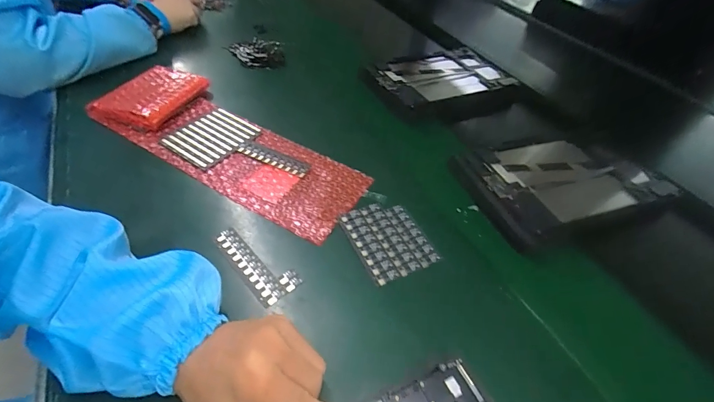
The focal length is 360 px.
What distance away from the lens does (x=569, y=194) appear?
0.434 metres

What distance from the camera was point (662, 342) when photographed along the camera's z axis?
0.338 meters

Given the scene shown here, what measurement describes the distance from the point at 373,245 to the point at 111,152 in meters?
0.347

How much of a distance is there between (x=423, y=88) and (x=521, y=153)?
18.7 centimetres

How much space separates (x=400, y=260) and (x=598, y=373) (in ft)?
0.663

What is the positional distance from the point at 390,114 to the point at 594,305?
0.411m

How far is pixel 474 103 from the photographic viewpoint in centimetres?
60.4

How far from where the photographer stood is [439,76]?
0.643 metres

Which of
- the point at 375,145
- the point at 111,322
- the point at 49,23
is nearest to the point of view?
the point at 111,322

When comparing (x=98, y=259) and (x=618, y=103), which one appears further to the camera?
(x=618, y=103)

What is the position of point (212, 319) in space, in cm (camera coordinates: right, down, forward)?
(-10.6, 8.7, 26.9)

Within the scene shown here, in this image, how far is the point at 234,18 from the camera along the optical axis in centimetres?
80.9

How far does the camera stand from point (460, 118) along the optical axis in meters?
0.617

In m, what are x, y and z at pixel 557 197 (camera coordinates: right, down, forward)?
(0.233, -0.004, 0.425)

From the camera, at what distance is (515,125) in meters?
0.648

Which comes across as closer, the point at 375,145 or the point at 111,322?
the point at 111,322

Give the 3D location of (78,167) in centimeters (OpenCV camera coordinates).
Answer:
(-32.7, -4.0, 42.9)

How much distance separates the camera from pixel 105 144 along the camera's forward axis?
45.9cm

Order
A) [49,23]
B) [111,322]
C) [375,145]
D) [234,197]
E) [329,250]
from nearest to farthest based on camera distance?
[111,322], [329,250], [234,197], [49,23], [375,145]

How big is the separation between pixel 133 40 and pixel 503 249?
630mm

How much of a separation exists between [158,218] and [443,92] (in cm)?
44.6

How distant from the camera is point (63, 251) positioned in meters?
0.274

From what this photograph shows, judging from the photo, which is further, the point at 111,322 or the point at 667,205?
the point at 667,205
